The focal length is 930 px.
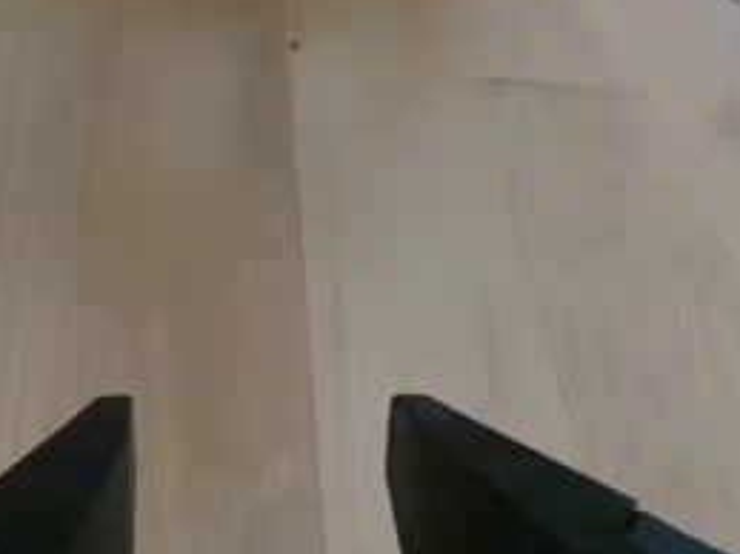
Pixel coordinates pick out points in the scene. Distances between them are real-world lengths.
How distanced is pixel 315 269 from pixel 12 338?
0.061m

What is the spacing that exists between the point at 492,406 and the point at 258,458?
4.5 centimetres

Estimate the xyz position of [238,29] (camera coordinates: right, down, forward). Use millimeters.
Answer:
(-34, -63, 233)

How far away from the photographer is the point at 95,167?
0.191m

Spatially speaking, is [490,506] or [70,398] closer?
[490,506]

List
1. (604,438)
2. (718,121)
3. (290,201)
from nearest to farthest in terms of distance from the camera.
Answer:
(604,438)
(290,201)
(718,121)

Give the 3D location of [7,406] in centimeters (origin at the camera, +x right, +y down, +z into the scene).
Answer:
(-6.1, 2.2, 14.9)

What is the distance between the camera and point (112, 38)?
221 mm

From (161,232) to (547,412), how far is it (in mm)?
80

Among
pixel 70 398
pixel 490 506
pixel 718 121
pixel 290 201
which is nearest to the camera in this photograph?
pixel 490 506

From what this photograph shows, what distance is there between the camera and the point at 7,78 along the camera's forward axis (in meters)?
0.203

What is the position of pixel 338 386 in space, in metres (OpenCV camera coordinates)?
(-0.006, 0.020, 0.168)

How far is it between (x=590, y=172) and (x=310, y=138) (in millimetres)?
64

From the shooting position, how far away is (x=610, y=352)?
189 millimetres

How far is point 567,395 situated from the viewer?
18.0 cm

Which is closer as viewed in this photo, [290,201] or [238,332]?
[238,332]

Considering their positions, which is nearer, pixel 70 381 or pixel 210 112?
pixel 70 381

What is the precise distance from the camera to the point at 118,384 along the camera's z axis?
0.516ft

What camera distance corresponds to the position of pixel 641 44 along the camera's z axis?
26.5 cm

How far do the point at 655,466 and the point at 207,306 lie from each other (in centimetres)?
8.3

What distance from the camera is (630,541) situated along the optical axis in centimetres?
7.6

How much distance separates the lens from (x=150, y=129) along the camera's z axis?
20.2 centimetres

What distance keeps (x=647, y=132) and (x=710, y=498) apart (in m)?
0.099
